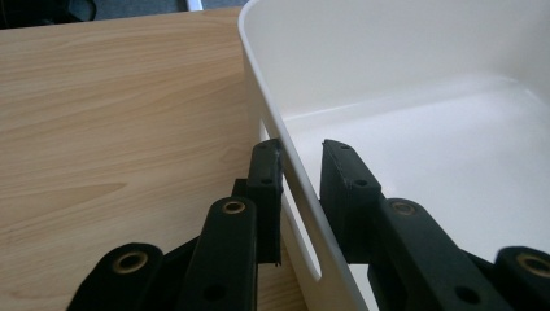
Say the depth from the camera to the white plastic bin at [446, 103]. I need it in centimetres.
24.1
